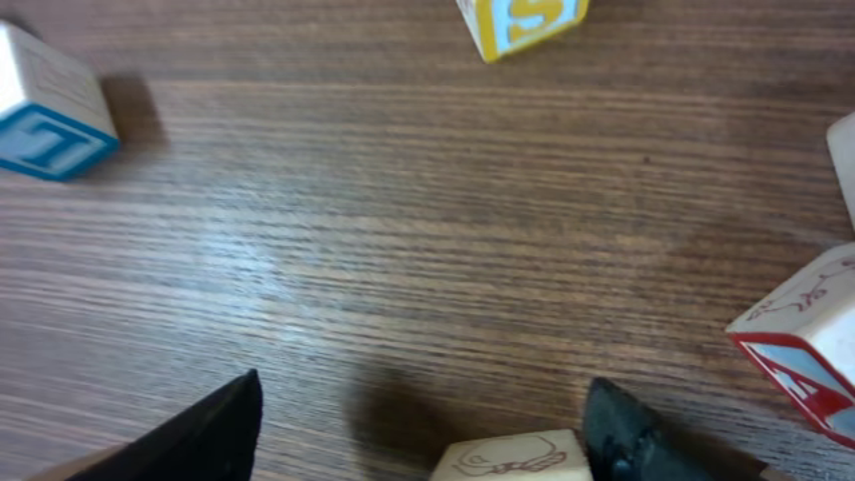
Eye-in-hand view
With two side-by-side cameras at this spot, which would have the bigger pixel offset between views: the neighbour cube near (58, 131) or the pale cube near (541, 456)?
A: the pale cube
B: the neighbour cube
A
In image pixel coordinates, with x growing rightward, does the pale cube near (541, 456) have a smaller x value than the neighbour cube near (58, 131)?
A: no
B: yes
A
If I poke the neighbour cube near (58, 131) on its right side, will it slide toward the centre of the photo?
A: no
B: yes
A
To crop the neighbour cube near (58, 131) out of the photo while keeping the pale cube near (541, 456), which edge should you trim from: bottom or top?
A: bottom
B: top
B
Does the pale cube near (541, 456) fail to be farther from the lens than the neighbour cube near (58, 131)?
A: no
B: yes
B
